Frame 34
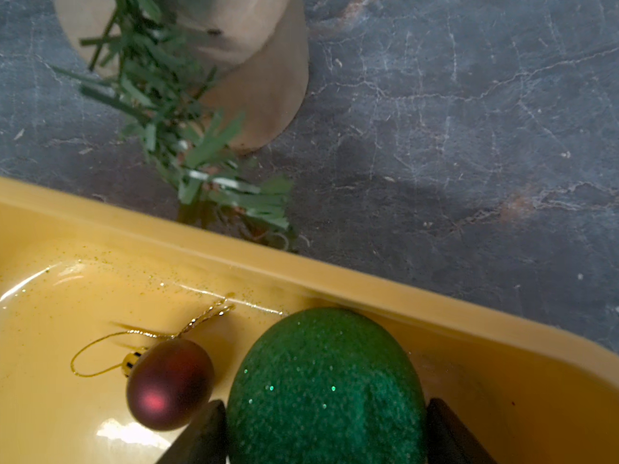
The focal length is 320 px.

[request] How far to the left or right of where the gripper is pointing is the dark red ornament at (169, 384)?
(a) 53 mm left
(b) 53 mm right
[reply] a
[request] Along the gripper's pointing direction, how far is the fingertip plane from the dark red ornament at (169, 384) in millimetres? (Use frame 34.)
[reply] 11 mm
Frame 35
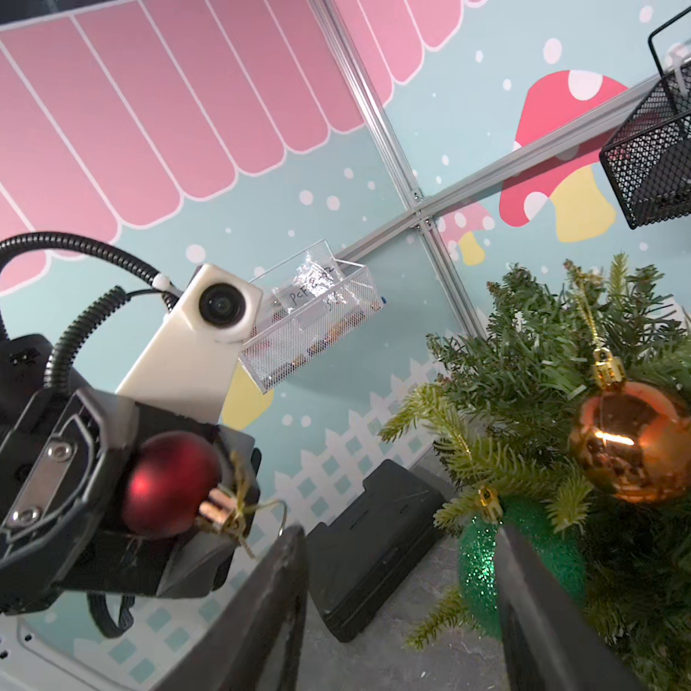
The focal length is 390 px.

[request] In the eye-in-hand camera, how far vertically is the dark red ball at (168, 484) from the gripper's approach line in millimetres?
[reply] 4 mm up
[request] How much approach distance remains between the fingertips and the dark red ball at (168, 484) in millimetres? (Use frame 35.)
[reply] 17 mm
